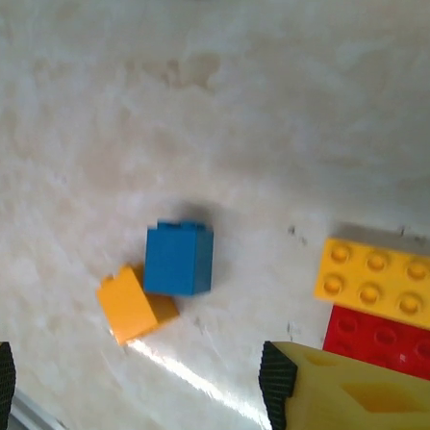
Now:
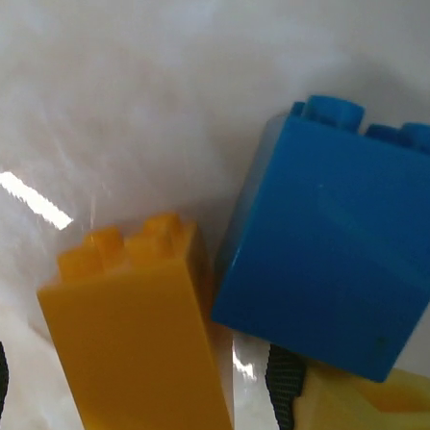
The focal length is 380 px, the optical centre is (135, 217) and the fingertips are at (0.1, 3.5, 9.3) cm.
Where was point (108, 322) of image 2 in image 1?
[115, 296]
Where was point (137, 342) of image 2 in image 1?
[124, 301]
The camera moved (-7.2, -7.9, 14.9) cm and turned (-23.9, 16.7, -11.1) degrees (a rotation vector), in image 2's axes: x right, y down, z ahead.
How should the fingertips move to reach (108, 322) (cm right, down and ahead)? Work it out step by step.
Same point in image 1: (115, 296)
Lens distortion: small
Without the rotation = (115, 296) rotated by (23.9, -16.7, 11.1) degrees = (-3, 118)
Disparity in y = 118 - 322 = -204 px
Pixels from centre = 118 - 217 = -99 px
Depth = (focal length * move down - pixels from centre * move ahead) / disparity = (380 * (-7.9) - (-99) * 14.9) / (-204) = (-3002 - (-1475.1)) / (-204) = -1526.9 / (-204) = 7.5 cm
Right of the camera = (x - centre x) * depth / focal length = (108 - 135) * 7.5 / 380 = -0.5 cm
Down from the camera = (y - centre y) * depth / focal length = (322 - 217) * 7.5 / 380 = 2.1 cm
From the fingertips = (right, down, depth) - fingertips = (-0.5, 2.1, 7.5) - (0.1, 3.5, 9.3) = (-0.6, -1.4, -1.8) cm
Is that point where the fingertips would close? no
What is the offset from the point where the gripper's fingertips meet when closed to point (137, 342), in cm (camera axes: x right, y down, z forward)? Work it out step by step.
Same point in image 1: (124, 301)
Lens distortion: small
Without the rotation = (124, 301) rotated by (23.9, -16.7, 11.1) degrees = (7, 125)
Disparity in y = 125 - 342 = -217 px
Pixels from centre = 125 - 217 = -92 px
Depth = (focal length * move down - pixels from centre * move ahead) / disparity = (380 * (-7.9) - (-92) * 14.9) / (-217) = (-3002 - (-1370.8)) / (-217) = -1631.2 / (-217) = 7.5 cm
Right of the camera = (x - centre x) * depth / focal length = (137 - 135) * 7.5 / 380 = 0.0 cm
Down from the camera = (y - centre y) * depth / focal length = (342 - 217) * 7.5 / 380 = 2.5 cm
From the fingertips = (right, down, depth) - fingertips = (0.0, 2.5, 7.5) - (0.1, 3.5, 9.3) = (-0.1, -1.0, -1.8) cm
Is that point where the fingertips would close? maybe
